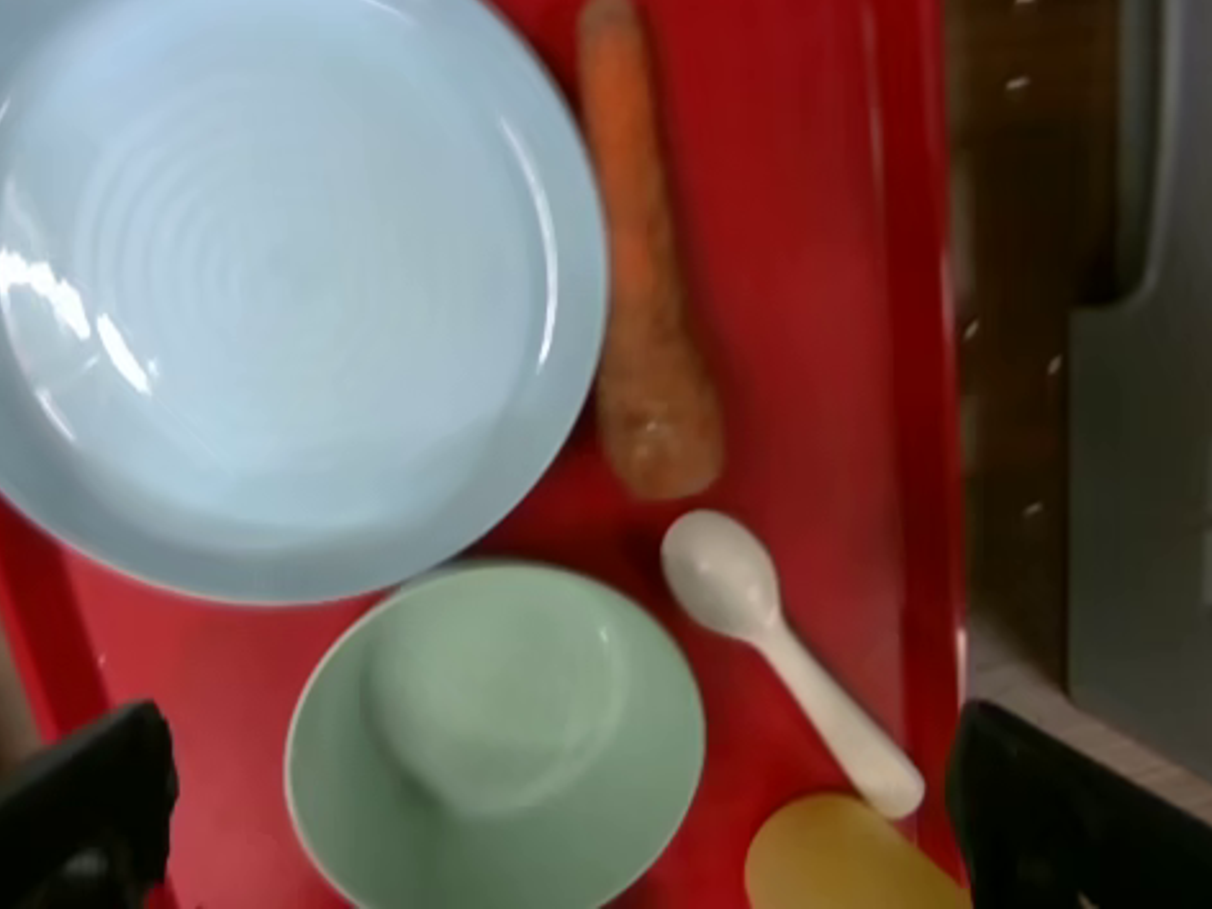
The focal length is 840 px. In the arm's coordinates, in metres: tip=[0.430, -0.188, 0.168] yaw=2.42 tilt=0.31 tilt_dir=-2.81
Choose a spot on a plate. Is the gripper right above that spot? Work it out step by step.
Plate: pixel (245, 270)
Going straight down, the gripper lands at: (479, 461)
Error right in the image ≈ -0.066 m
Error up in the image ≈ 0.057 m
Image right, in the arm's axes = (cos(yaw), sin(yaw)) = (cos(2.42), sin(2.42)) = (-0.751, 0.661)
Image up, in the arm's axes = (-sin(yaw), cos(yaw)) = (-0.661, -0.751)
Move = error right · image right + error up · image up = -0.066 · (-0.751, 0.661) + 0.057 · (-0.661, -0.751) = (0.012, -0.086) m
New position = tip + move = (0.430, -0.188) + (0.012, -0.086) = (0.442, -0.274) m
Distance to move = √(0.012² + (-0.086)²) = 0.087 m
Lined up (within 0.02 m)? 0.087 ≥ 0.02, so no
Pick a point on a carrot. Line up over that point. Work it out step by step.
Carrot: pixel (643, 270)
Going straight down, the gripper lands at: (479, 461)
Error right in the image ≈ 0.045 m
Error up in the image ≈ 0.057 m
Image right, in the arm's axes = (cos(yaw), sin(yaw)) = (cos(2.42), sin(2.42)) = (-0.751, 0.661)
Image up, in the arm's axes = (-sin(yaw), cos(yaw)) = (-0.661, -0.751)
Move = error right · image right + error up · image up = 0.045 · (-0.751, 0.661) + 0.057 · (-0.661, -0.751) = (-0.071, -0.013) m
New position = tip + move = (0.430, -0.188) + (-0.071, -0.013) = (0.359, -0.201) m
Distance to move = √((-0.071)² + (-0.013)²) = 0.072 m
Lined up already (within 0.02 m)? 0.072 ≥ 0.02, so no
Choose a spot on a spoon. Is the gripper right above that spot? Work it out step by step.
Spoon: pixel (784, 656)
Going straight down, the gripper lands at: (479, 461)
Error right in the image ≈ 0.104 m
Error up in the image ≈ -0.071 m
Image right, in the arm's axes = (cos(yaw), sin(yaw)) = (cos(2.42), sin(2.42)) = (-0.751, 0.661)
Image up, in the arm's axes = (-sin(yaw), cos(yaw)) = (-0.661, -0.751)
Move = error right · image right + error up · image up = 0.104 · (-0.751, 0.661) + (-0.071) · (-0.661, -0.751) = (-0.031, 0.122) m
New position = tip + move = (0.430, -0.188) + (-0.031, 0.122) = (0.399, -0.066) m
Distance to move = √((-0.031)² + 0.122²) = 0.126 m
Lined up (within 0.02 m)? 0.126 ≥ 0.02, so no
